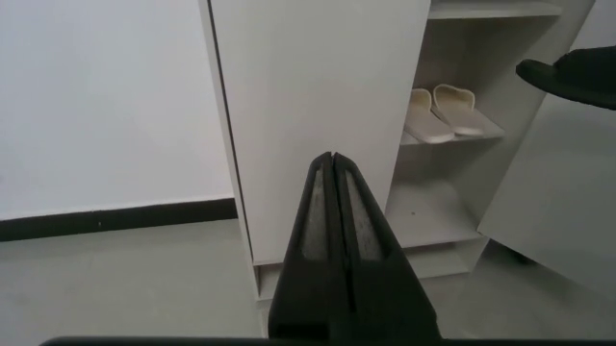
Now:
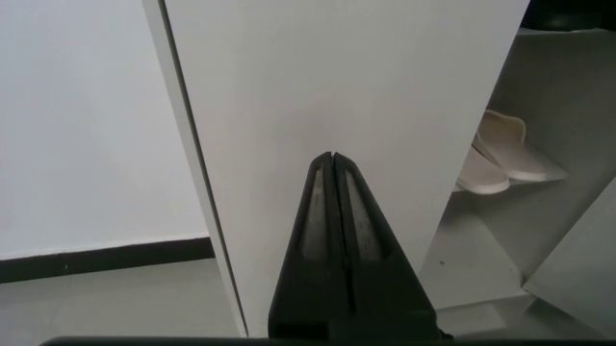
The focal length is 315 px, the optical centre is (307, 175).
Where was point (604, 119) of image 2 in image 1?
[525, 85]
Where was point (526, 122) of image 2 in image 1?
[475, 93]
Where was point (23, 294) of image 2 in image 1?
[63, 245]
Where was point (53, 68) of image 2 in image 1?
[98, 50]
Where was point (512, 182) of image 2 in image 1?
[459, 136]
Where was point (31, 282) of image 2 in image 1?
[68, 236]
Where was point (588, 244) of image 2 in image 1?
[520, 186]
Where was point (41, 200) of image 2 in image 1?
[81, 162]
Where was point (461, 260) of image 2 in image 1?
[428, 211]
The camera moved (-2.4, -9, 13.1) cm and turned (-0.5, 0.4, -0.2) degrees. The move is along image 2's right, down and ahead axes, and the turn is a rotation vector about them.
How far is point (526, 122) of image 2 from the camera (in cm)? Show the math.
Match in image 1: (475, 93)
Lens distortion: small
Without the rotation = (475, 93) rotated by (0.5, -0.4, 0.2) degrees = (473, 91)
Parallax in x = 473 − 526 = -53 px
Pixels from centre = 473 − 307 = 166 px
Depth = (focal length × move right − pixels from centre × move ahead) / parallax = (315 × (-2.4) − 166 × 13.1) / (-53) = (-756 − 2174.6) / (-53) = -2930.6 / (-53) = 55.3 cm
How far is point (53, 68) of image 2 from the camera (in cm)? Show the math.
Match in image 1: (98, 50)
Lens distortion: small
Without the rotation = (98, 50) rotated by (0.5, -0.4, 0.2) degrees = (95, 45)
Parallax in x = 95 − 53 = 42 px
Pixels from centre = 95 − 307 = -212 px
Depth = (focal length × move right − pixels from centre × move ahead) / parallax = (315 × (-2.4) − (-212) × 13.1) / 42 = (-756 − (-2777.2)) / 42 = 2021.2 / 42 = 48.1 cm
